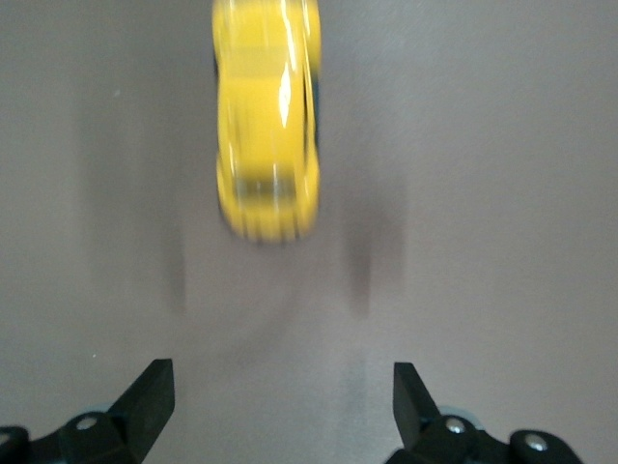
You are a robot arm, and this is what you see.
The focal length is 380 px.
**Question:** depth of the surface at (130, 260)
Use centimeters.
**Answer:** The camera is 18.9 cm from the surface at (130, 260).

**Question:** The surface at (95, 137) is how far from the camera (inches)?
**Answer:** Roughly 7.3 in.

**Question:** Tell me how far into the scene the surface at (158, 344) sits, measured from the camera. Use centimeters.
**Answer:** Around 19.2 cm.

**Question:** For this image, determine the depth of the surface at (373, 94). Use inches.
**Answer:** That's 7.2 in.

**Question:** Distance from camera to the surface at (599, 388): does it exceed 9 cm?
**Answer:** yes

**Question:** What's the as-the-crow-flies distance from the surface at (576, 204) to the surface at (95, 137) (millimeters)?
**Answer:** 243 mm or so.

